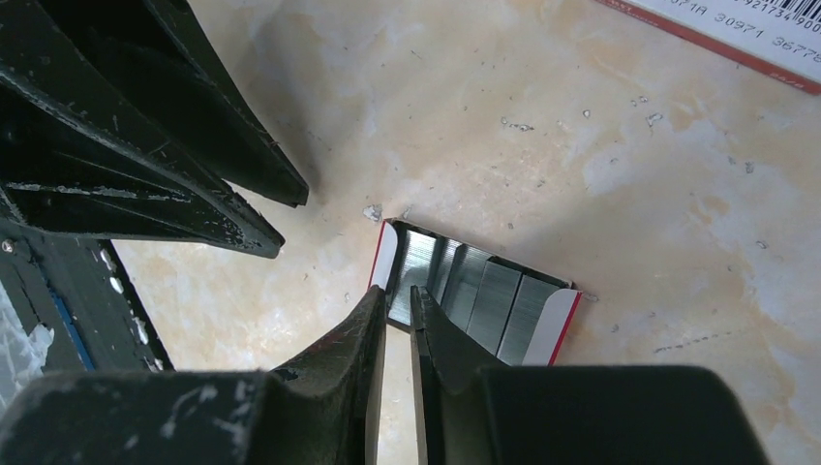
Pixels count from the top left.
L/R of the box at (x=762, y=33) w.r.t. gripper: right
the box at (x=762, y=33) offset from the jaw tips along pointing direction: 0.023 m
